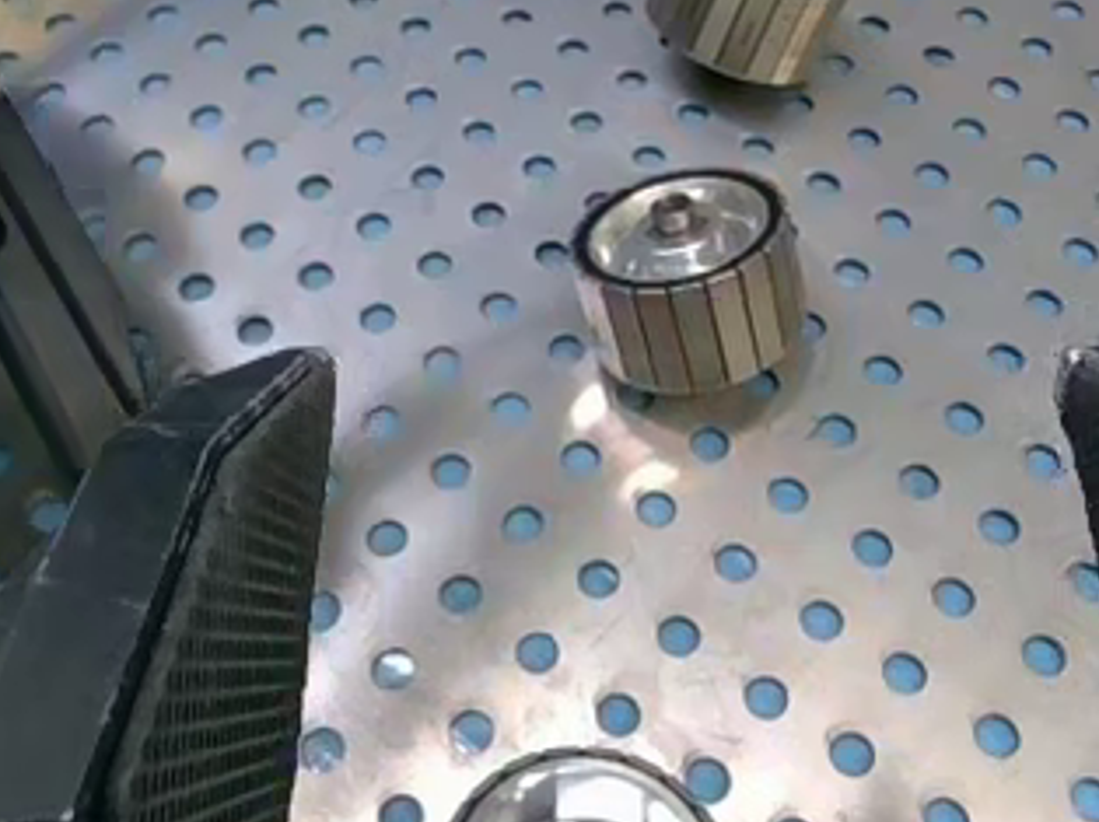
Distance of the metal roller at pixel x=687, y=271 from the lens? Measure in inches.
The camera is 8.7in from the metal roller at pixel x=687, y=271.
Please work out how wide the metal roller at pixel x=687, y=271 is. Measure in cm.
The metal roller at pixel x=687, y=271: about 3.4cm.
